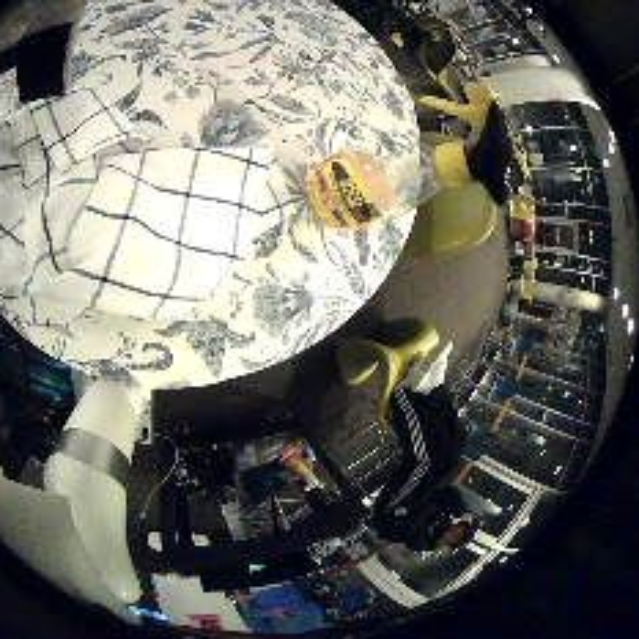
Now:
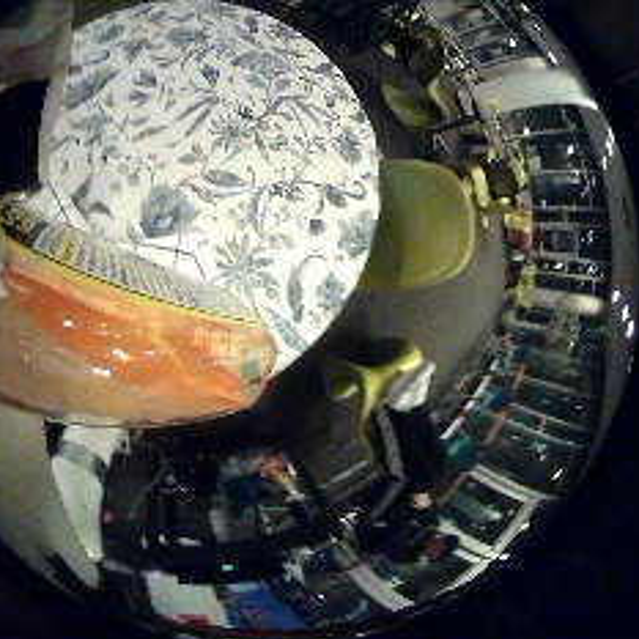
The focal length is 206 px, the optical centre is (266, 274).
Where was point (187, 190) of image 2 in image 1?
[254, 109]
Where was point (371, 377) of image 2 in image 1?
[393, 355]
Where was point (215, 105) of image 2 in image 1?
[275, 44]
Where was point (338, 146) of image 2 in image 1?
[385, 101]
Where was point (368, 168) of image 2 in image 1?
[411, 126]
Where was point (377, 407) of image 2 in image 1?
[396, 389]
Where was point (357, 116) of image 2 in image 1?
[395, 80]
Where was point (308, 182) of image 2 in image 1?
[366, 125]
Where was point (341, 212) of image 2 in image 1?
[395, 160]
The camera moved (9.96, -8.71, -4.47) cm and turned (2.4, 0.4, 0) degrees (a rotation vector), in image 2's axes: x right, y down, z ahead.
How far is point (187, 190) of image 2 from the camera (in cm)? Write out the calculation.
Match in image 1: (254, 109)
Lens distortion: too large to triangulate
Estimated depth: about 28.5 cm
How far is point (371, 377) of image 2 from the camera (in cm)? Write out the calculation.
Match in image 1: (393, 355)
Lens distortion: too large to triangulate
Estimated depth: about 98.1 cm
